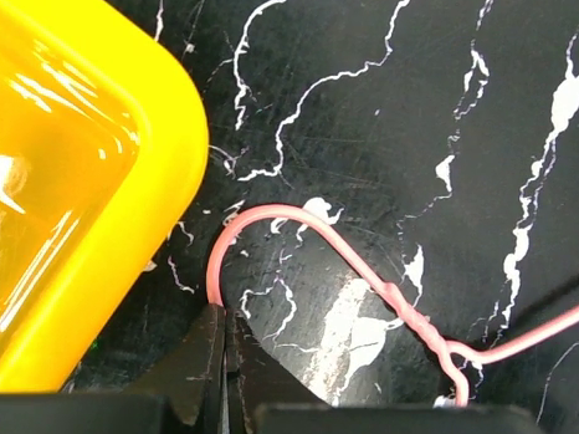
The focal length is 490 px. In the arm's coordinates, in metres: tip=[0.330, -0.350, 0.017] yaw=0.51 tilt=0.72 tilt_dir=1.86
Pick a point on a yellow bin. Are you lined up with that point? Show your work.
Yellow bin: at (21, 137)
Going straight down, the gripper lands at: (227, 322)
Error right in the picture ~ -0.058 m
Error up in the picture ~ 0.054 m
Picture right, in the arm's axes = (cos(yaw), sin(yaw)) = (cos(0.51), sin(0.51)) = (0.873, 0.488)
Picture up, in the arm's axes = (-sin(yaw), cos(yaw)) = (-0.488, 0.873)
Move = error right * picture right + error up * picture up = -0.058 * (0.873, 0.488) + 0.054 * (-0.488, 0.873) = (-0.077, 0.019) m
New position = tip + move = (0.330, -0.350) + (-0.077, 0.019) = (0.253, -0.331) m
Length of the move = sqrt((-0.077)**2 + 0.019**2) = 0.079 m
Lined up (within 0.02 m)? 0.079 >= 0.02, so no
